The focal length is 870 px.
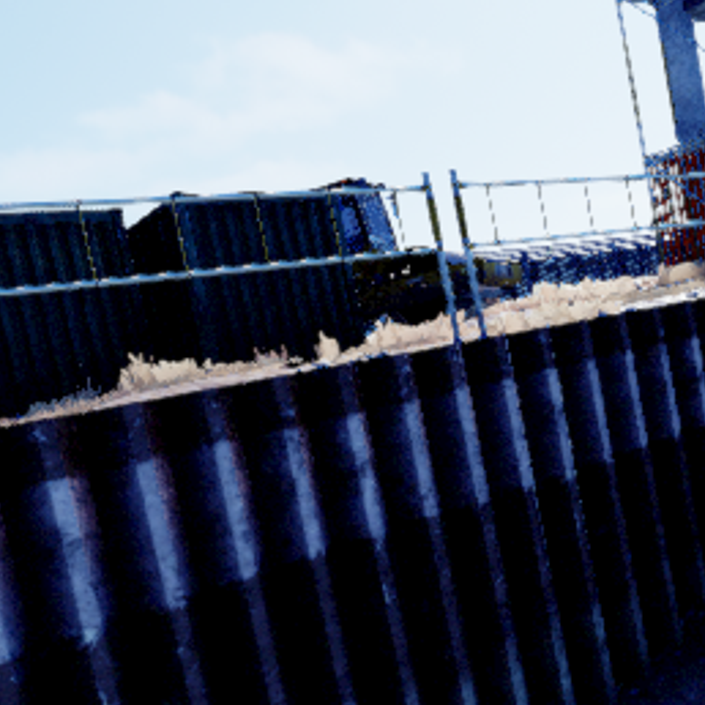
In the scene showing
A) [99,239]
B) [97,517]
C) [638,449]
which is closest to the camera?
[97,517]

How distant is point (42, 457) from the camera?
4.96 m

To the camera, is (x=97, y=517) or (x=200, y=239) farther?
(x=200, y=239)

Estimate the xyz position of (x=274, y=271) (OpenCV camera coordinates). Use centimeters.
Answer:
(-100, -99, 1212)

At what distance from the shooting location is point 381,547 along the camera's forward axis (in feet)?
19.8

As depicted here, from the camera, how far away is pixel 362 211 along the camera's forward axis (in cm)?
1860

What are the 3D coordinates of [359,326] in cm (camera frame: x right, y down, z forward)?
(14, -28, 1265)

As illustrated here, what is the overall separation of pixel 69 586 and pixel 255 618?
117cm

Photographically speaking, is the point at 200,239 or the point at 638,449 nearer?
the point at 638,449

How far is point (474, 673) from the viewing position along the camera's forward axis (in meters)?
6.47

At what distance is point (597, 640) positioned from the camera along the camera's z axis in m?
7.04

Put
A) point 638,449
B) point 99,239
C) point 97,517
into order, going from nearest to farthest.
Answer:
point 97,517 → point 638,449 → point 99,239

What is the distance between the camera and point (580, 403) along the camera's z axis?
7421 millimetres

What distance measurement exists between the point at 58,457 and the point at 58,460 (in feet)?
0.05

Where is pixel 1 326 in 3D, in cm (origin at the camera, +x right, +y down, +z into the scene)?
(-401, -21, 1054)

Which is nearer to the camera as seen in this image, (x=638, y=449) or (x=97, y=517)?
(x=97, y=517)

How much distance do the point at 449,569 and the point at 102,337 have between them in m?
6.53

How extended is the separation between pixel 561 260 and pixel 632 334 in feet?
62.5

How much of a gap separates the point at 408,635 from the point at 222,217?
281 inches

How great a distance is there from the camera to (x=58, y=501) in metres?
4.96

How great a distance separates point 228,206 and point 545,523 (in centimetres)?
663

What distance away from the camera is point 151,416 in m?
5.40

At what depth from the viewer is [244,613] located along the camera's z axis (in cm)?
546
